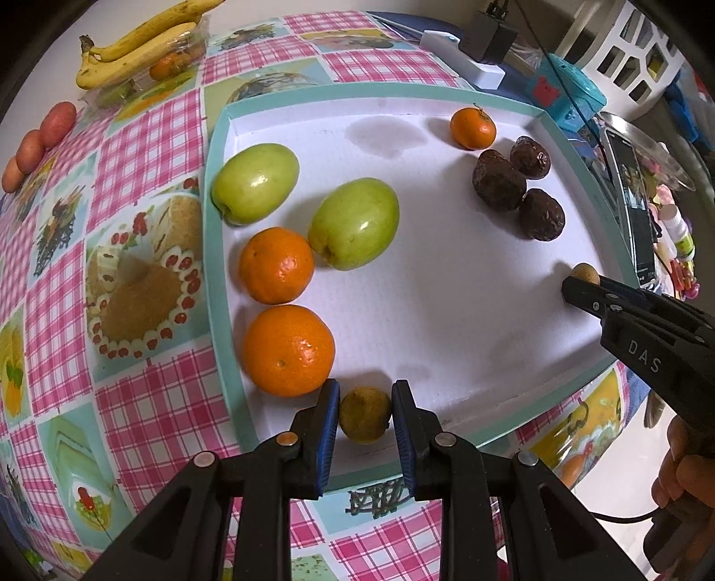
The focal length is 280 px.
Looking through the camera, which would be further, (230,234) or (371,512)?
(230,234)

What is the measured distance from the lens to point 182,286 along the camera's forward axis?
0.425ft

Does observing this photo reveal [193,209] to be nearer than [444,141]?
Yes

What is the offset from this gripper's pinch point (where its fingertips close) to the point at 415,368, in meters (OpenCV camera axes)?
(0.027, -0.008, 0.001)

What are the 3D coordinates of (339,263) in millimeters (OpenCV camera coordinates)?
(-9, -22, 116)

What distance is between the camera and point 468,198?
158mm

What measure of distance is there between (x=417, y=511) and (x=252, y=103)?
10.40 inches

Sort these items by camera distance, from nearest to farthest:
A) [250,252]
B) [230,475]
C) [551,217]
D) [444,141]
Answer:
[230,475]
[250,252]
[551,217]
[444,141]

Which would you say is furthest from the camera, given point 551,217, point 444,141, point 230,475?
point 444,141

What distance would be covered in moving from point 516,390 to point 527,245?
0.311ft

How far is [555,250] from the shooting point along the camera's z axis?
159mm

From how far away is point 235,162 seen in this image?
107 millimetres

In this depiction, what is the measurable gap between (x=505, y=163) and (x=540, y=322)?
10.2 centimetres

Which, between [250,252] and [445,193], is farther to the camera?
[445,193]

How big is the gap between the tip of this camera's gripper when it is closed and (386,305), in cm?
4.1

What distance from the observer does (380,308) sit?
13.6 centimetres

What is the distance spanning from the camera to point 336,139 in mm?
158

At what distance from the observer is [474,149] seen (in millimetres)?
165

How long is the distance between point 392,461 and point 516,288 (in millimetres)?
120

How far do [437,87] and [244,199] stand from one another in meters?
0.169

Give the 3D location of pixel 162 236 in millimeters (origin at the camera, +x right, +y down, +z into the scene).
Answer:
(-125, -49, 134)

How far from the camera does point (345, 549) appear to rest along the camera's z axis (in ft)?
0.343

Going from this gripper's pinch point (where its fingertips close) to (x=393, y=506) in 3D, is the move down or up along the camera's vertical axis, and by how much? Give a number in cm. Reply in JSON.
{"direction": "down", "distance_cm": 6.3}

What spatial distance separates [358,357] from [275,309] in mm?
46

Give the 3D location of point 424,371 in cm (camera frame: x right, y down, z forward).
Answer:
(3.1, 2.8, 13.2)

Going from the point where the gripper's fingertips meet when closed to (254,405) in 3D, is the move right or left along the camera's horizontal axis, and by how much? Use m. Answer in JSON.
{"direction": "left", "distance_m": 0.051}

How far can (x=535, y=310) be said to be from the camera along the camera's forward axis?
14.6 centimetres
